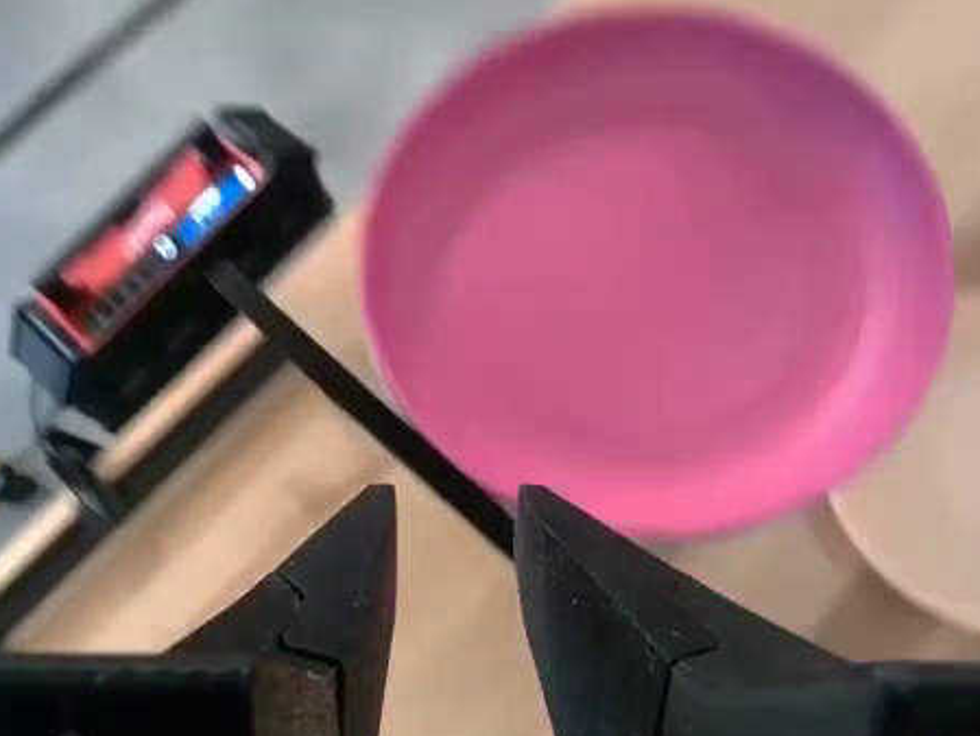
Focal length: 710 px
Is the gripper more to the left than the pink plate @ [660, 278] is? Yes or no? -> yes
If the gripper were to line up with the round terracotta plate @ [965, 512], would it shift left or right? Tell me briefly. -> Right, judging by the image.
I'd like to know the vertical offset, gripper frame, from my fingers' line to the pink plate @ [660, 278]. Answer in a sentence. -> Jog 0.7cm up.
What distance along the pointing axis separates the jaws from the pink plate @ [660, 278]? Tell me briefly. -> 16.3cm.
